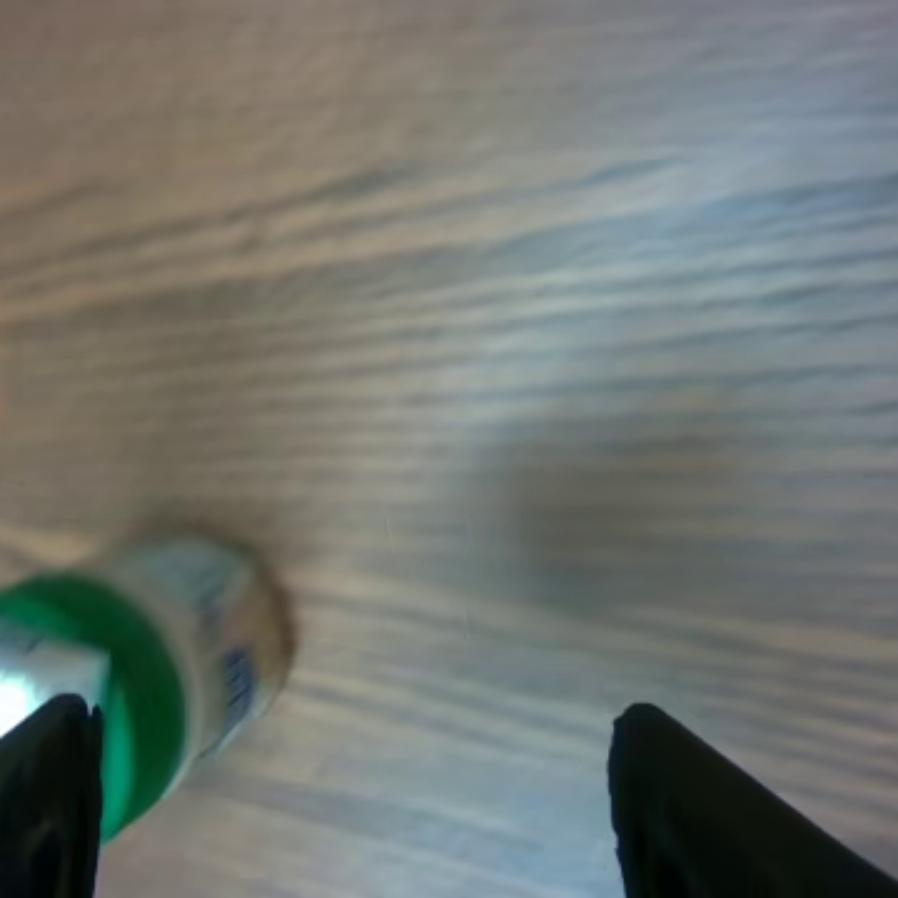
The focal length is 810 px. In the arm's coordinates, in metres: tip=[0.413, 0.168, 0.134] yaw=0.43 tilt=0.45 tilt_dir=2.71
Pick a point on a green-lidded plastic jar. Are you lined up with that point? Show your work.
Green-lidded plastic jar: at (170, 607)
Spot straight below the gripper: (529, 528)
Offset right in the picture ≈ -0.084 m
Offset up in the picture ≈ -0.017 m
Picture right, in the arm's axes = (cos(yaw), sin(yaw)) = (cos(0.43), sin(0.43)) = (0.909, 0.417)
Picture up, in the arm's axes = (-sin(yaw), cos(yaw)) = (-0.417, 0.909)
Move = offset right × picture right + offset up × picture up = -0.084 × (0.909, 0.417) + (-0.017) × (-0.417, 0.909) = (-0.069, -0.050) m
Goal = tip + move = (0.413, 0.168) + (-0.069, -0.050) = (0.344, 0.118) m
Length of the move = √((-0.069)² + (-0.050)²) = 0.085 m
Lined up (within 0.02 m)? 0.085 ≥ 0.02, so no
